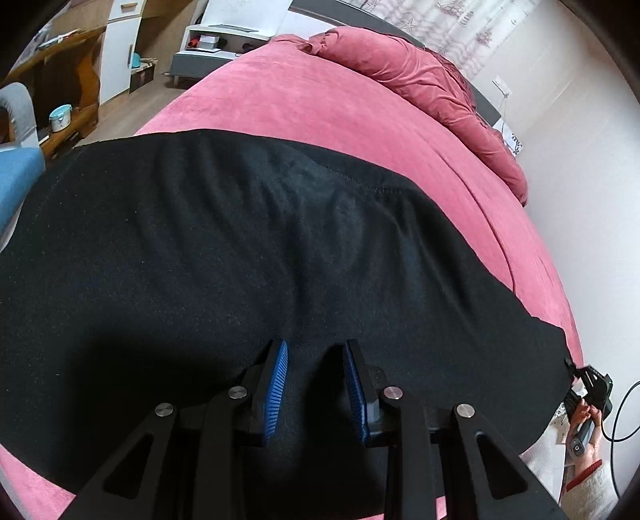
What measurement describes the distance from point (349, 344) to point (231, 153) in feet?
0.513

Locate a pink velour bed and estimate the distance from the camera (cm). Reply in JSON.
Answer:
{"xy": [320, 100], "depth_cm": 33.1}

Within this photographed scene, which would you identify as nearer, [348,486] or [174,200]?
[348,486]

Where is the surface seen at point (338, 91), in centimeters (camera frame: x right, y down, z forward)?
(4.8, -39.0, 40.4)

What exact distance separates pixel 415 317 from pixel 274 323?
98mm

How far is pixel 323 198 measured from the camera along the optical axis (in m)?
0.175

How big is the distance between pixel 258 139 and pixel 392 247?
140 mm

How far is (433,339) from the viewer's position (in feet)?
0.524

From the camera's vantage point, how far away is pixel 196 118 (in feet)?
0.643

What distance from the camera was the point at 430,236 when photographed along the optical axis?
19.8 centimetres

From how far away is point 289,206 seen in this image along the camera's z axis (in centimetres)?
16.0

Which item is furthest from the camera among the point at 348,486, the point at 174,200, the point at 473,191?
the point at 473,191

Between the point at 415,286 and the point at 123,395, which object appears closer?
the point at 123,395

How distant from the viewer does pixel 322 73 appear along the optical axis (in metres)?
0.475

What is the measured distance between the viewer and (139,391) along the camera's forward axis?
0.084 meters

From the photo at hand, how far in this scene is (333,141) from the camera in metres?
0.261

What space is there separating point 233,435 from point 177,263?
0.095 metres

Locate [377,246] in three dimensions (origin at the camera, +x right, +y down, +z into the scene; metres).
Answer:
(0.045, -0.023, 0.173)
